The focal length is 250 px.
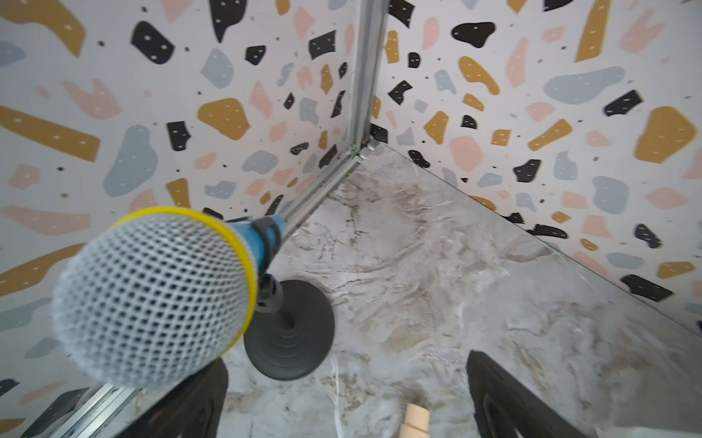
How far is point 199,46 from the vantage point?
21.9 cm

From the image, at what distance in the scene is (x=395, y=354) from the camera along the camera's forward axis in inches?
12.23

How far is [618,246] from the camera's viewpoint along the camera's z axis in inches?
13.77

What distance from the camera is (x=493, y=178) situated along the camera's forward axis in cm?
39.8

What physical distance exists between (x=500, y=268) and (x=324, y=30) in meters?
0.40

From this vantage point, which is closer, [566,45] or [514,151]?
[566,45]

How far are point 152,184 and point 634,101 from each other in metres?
0.50

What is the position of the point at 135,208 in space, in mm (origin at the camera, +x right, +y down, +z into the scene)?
(-208, -19, 241)

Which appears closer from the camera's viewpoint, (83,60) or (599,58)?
(83,60)

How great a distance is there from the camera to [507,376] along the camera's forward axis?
0.250ft

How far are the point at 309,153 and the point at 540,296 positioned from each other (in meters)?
0.42

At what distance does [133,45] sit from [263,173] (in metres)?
0.19

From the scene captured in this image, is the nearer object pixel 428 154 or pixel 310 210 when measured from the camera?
pixel 310 210

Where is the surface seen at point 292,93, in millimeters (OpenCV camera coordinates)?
(-75, -172, 334)

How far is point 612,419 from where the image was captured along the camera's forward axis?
0.29 m

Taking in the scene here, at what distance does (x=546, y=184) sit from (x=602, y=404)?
268 millimetres

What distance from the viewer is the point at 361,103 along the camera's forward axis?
450mm

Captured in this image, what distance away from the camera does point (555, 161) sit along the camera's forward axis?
1.081ft

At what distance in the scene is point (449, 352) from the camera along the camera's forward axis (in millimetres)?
315

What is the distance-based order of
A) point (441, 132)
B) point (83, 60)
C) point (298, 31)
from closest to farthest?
point (83, 60) < point (298, 31) < point (441, 132)

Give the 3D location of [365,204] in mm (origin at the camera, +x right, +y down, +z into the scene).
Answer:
(30, -37, 416)

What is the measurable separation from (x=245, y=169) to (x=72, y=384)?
303 mm

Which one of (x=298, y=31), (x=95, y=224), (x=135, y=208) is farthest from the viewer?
(x=298, y=31)
